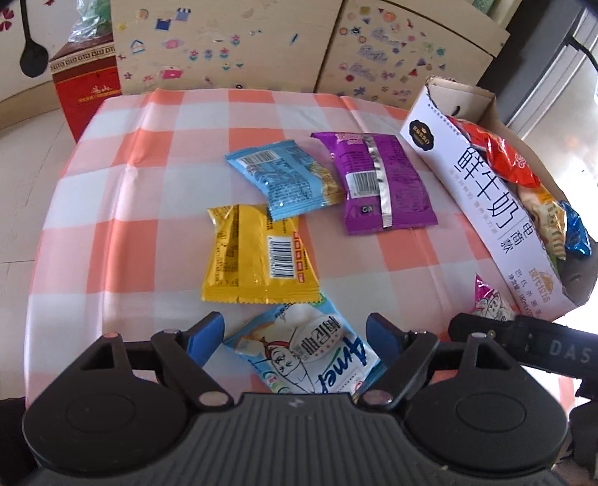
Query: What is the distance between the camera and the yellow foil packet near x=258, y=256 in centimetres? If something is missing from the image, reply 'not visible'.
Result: 16.5 cm from the camera.
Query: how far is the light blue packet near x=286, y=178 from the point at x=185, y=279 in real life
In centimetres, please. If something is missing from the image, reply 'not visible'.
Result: 10.0 cm or so.
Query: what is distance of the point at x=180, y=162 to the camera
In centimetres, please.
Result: The camera is 21.6 cm from the point at x=180, y=162.
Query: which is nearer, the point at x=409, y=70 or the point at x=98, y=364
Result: That's the point at x=98, y=364.
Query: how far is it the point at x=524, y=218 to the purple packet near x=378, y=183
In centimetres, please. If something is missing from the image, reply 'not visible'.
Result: Looks like 14.6 cm.
